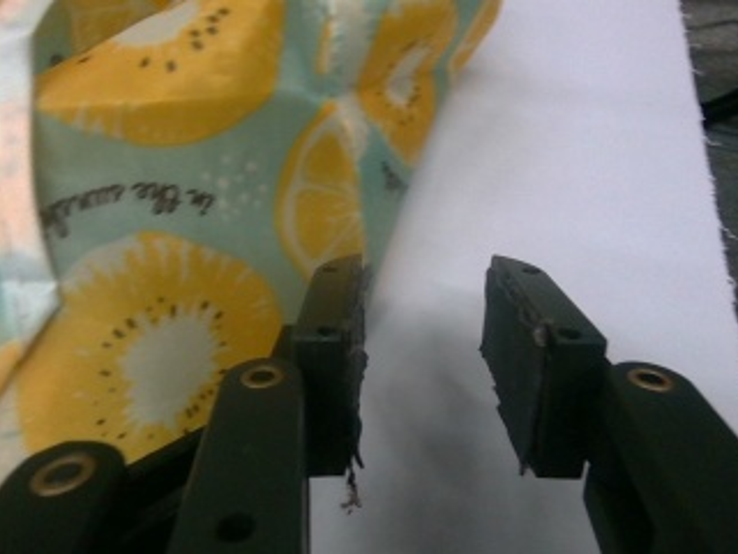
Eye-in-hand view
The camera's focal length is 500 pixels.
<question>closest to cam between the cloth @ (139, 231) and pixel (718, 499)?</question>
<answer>Pixel (718, 499).</answer>
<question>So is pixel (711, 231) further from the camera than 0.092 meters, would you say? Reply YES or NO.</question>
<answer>YES.</answer>
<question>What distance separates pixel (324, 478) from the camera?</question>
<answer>0.108 meters.</answer>
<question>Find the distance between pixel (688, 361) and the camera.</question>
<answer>0.126 meters.</answer>
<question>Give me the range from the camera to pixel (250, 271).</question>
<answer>0.098 meters.</answer>
